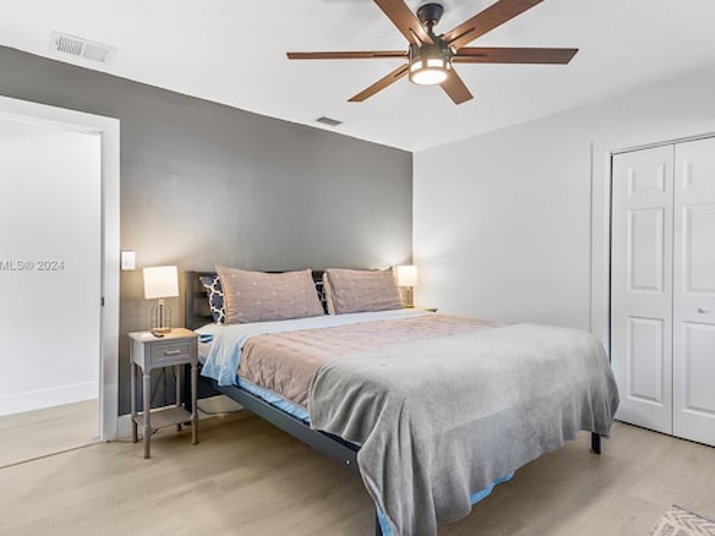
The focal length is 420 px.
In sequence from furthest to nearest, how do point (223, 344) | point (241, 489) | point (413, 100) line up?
point (413, 100) → point (223, 344) → point (241, 489)

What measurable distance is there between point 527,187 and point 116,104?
3.53m

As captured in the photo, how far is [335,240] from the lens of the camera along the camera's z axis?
4454 mm

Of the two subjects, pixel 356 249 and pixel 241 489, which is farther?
pixel 356 249

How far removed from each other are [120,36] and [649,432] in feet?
14.8

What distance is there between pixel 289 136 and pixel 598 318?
3.16 meters

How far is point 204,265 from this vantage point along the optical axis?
3.47 meters

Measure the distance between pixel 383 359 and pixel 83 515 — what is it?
1.67m

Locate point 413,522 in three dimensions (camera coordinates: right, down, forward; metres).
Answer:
(0.20, 0.92, 1.54)

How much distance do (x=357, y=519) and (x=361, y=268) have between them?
9.56ft

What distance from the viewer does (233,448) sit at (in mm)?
2805

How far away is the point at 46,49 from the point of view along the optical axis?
2604mm

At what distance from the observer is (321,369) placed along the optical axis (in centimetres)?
195

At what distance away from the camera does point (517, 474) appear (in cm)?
251

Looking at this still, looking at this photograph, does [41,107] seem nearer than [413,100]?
Yes

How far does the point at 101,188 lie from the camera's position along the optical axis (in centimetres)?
292

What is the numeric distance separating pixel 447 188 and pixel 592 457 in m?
2.96

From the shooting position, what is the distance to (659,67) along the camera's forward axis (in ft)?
9.66

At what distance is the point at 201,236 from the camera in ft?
11.3

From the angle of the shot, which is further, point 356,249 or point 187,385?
point 356,249

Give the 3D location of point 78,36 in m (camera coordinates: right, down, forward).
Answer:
(-1.68, -1.39, 2.47)

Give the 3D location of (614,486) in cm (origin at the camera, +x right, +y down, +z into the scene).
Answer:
(142, 121, 240)

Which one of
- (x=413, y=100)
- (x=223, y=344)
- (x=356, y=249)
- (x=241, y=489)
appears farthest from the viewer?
(x=356, y=249)
